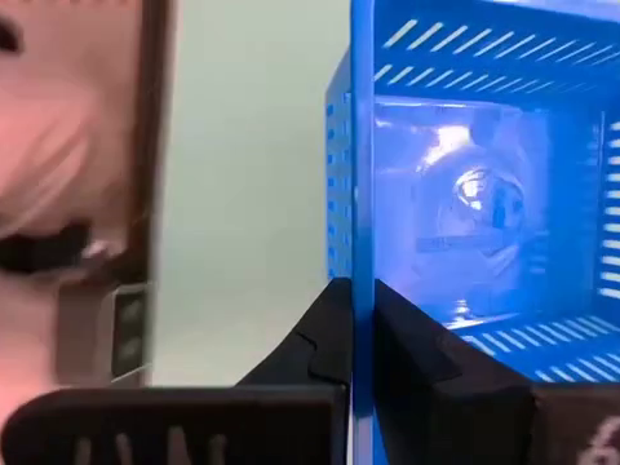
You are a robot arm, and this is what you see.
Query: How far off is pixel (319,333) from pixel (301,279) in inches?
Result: 6.3 inches
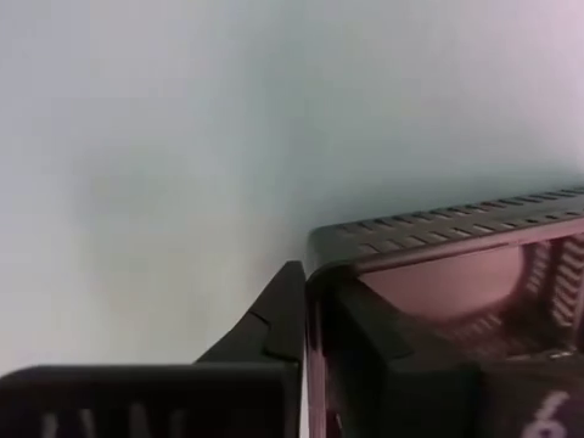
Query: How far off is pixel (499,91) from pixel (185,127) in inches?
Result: 4.8 inches
